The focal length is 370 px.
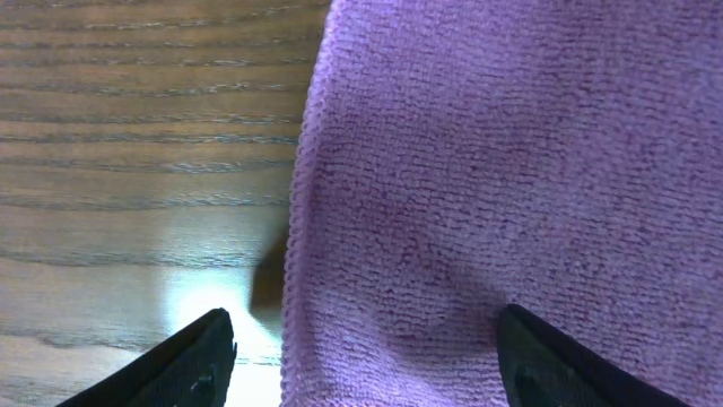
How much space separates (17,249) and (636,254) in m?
0.168

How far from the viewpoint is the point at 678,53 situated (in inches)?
3.31

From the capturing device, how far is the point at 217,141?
0.098 metres

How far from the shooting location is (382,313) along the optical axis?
9.2cm

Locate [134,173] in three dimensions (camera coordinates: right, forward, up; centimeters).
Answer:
(-6.1, 10.0, 0.8)

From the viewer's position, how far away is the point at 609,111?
8.6 centimetres

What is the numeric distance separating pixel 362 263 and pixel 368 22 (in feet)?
0.194

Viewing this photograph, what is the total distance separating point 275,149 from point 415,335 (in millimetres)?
60

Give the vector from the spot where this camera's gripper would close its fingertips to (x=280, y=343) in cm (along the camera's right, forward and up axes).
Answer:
(-2.2, 1.0, -0.6)

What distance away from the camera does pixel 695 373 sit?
89 millimetres

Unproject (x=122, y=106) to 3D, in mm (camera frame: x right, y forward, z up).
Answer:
(-64, 98, 26)

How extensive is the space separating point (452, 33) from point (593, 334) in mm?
81

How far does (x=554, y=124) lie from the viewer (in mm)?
87

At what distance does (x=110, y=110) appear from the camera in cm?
9.8

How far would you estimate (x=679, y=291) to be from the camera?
0.088m

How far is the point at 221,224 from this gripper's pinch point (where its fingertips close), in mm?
48

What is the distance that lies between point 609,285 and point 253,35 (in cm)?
10.9

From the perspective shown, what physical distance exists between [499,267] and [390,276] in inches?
1.06

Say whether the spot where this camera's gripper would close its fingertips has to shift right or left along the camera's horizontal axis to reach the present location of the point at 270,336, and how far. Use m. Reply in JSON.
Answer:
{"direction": "left", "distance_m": 0.025}

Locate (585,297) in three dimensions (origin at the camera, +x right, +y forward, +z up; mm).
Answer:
(56, 90, -24)

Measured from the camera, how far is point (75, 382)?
11.0 centimetres
